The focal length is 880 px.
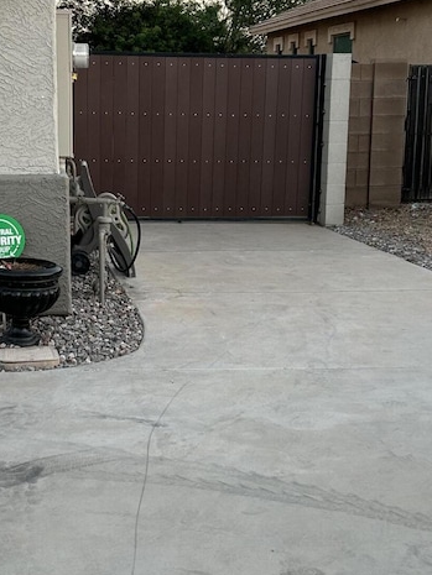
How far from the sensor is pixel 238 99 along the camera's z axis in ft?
34.6

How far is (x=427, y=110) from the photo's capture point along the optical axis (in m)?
12.1

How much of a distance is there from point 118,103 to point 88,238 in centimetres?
349

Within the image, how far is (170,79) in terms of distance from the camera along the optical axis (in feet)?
34.3

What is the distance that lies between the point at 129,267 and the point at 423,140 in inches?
246

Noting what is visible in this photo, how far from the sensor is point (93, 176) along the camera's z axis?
10577 millimetres

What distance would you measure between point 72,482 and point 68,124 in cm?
419

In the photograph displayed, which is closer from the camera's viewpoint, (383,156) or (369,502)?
(369,502)

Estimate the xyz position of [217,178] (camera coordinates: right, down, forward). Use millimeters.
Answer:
(13, -1331, 10752)

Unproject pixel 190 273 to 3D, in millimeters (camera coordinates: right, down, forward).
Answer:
(-230, -121, 7742)

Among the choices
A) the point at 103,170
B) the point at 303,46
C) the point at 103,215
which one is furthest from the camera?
the point at 303,46

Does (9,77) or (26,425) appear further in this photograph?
(9,77)

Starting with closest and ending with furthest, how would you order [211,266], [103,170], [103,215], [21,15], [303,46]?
[21,15] → [103,215] → [211,266] → [103,170] → [303,46]

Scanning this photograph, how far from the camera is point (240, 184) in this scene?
10.8 metres

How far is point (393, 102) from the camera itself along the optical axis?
11539 mm

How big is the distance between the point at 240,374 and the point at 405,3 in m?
12.9

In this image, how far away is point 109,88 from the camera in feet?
34.0

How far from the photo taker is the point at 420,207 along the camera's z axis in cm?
1211

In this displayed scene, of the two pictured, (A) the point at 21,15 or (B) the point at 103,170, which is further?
(B) the point at 103,170

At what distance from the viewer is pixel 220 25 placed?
30145mm

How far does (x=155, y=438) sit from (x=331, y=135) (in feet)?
23.3

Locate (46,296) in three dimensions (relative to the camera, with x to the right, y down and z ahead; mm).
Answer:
(-1006, 52, 5178)

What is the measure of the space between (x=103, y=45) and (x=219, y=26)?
4105 millimetres
